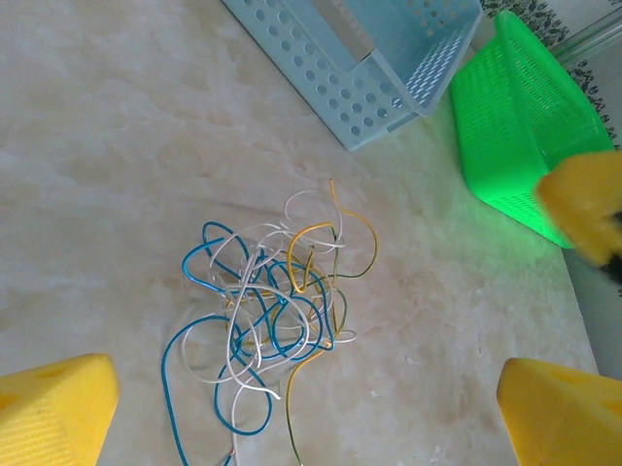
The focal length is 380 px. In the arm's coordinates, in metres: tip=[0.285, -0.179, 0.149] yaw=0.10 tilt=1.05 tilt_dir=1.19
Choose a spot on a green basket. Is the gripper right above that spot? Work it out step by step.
Green basket: pixel (526, 116)
Where the gripper would land: (136, 389)
Offset right in the picture ≈ 0.304 m
Offset up in the picture ≈ 0.266 m
Picture right, in the arm's axes = (cos(yaw), sin(yaw)) = (cos(0.10), sin(0.10)) = (0.995, 0.100)
Picture up, in the arm's axes = (-sin(yaw), cos(yaw)) = (-0.100, 0.995)
Move = offset right × picture right + offset up × picture up = 0.304 × (0.995, 0.100) + 0.266 × (-0.100, 0.995) = (0.276, 0.295) m
New position = tip + move = (0.285, -0.179) + (0.276, 0.295) = (0.561, 0.116) m
Distance to move = √(0.276² + 0.295²) = 0.404 m
Lined up (within 0.02 m)? 0.404 ≥ 0.02, so no
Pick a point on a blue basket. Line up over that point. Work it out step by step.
Blue basket: pixel (372, 63)
Where the gripper would land: (136, 389)
Offset right in the picture ≈ 0.099 m
Offset up in the picture ≈ 0.219 m
Picture right, in the arm's axes = (cos(yaw), sin(yaw)) = (cos(0.10), sin(0.10)) = (0.995, 0.100)
Picture up, in the arm's axes = (-sin(yaw), cos(yaw)) = (-0.100, 0.995)
Move = offset right × picture right + offset up × picture up = 0.099 × (0.995, 0.100) + 0.219 × (-0.100, 0.995) = (0.077, 0.228) m
New position = tip + move = (0.285, -0.179) + (0.077, 0.228) = (0.362, 0.049) m
Distance to move = √(0.077² + 0.228²) = 0.241 m
Lined up before moving (within 0.02 m)? 0.241 ≥ 0.02, so no
